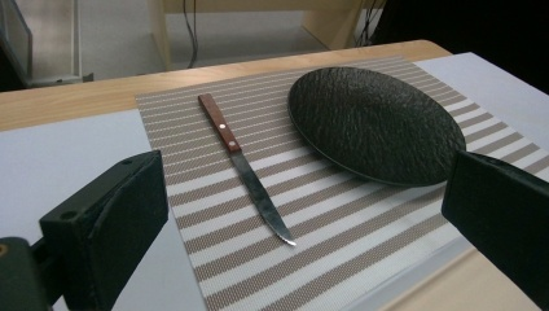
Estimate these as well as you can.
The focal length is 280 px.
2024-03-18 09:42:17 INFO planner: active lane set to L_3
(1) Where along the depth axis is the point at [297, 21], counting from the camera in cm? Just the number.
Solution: 237.8
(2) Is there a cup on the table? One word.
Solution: No
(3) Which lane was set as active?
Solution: The active lane was set to L_3.
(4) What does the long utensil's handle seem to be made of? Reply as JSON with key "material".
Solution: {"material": "wood"}
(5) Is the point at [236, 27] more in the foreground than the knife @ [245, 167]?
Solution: no
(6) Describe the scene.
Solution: A knife and a dark, textured oval object, like a plate, rest on a striped placemat on a table. Two black gripper fingers reach in from the left and right edges. Part of a floor and some furniture can be seen in the background.
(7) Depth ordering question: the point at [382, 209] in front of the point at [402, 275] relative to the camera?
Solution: no
